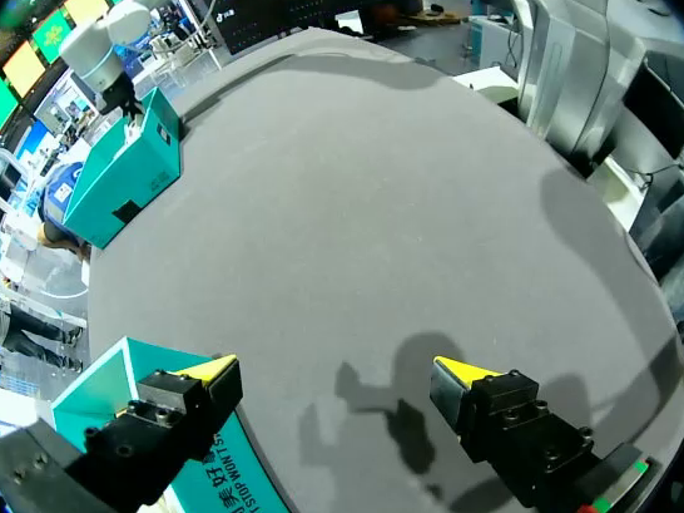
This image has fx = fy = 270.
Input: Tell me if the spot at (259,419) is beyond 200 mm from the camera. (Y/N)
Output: Y
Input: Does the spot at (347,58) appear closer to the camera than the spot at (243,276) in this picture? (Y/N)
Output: N
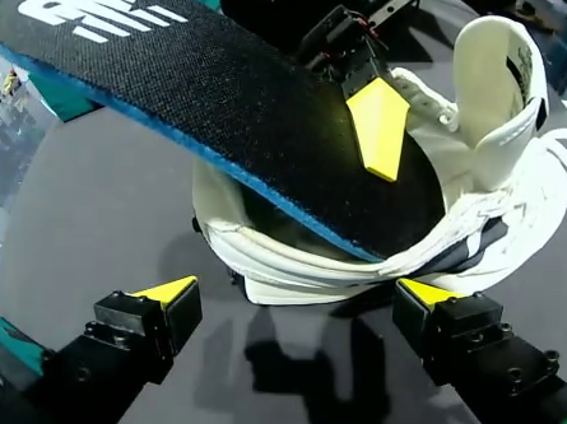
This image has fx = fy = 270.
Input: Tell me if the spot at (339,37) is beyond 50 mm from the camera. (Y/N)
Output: Y
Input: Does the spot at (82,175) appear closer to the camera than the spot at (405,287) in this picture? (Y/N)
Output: N
